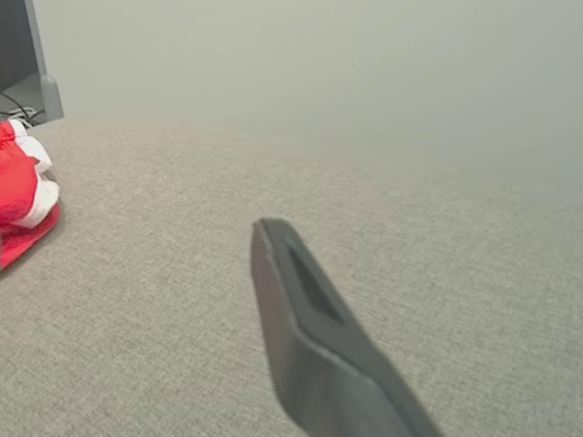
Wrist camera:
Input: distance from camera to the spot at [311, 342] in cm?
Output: 8.8 cm
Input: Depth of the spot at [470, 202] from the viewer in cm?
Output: 42.6 cm
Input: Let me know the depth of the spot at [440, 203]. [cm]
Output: 41.9 cm
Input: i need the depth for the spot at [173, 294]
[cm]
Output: 32.3 cm
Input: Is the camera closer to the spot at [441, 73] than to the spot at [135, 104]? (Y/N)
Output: Y
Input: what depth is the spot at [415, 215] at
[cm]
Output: 40.2 cm
